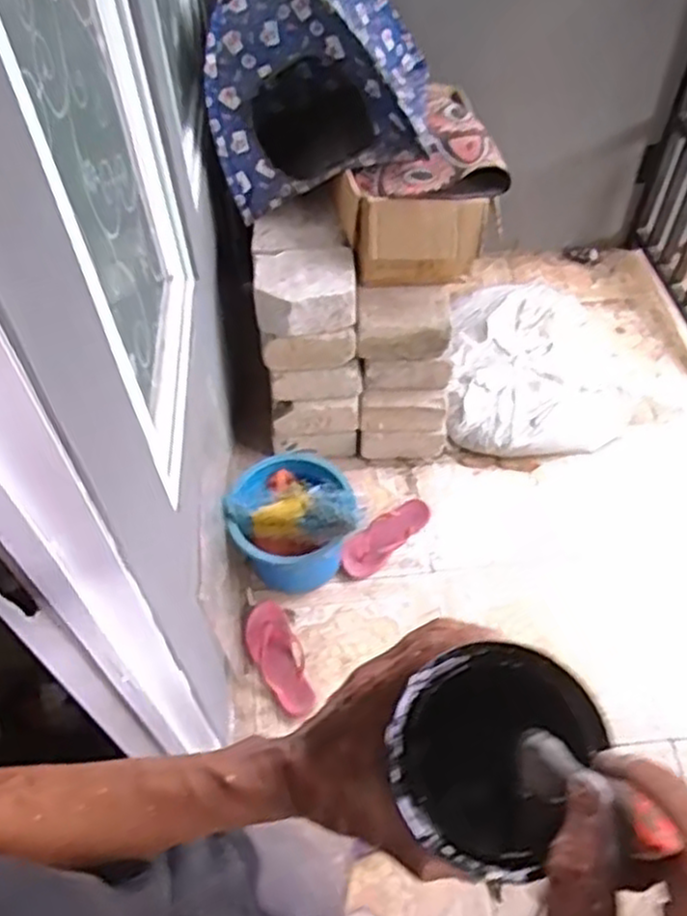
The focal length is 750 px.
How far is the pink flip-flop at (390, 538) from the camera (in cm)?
165.4
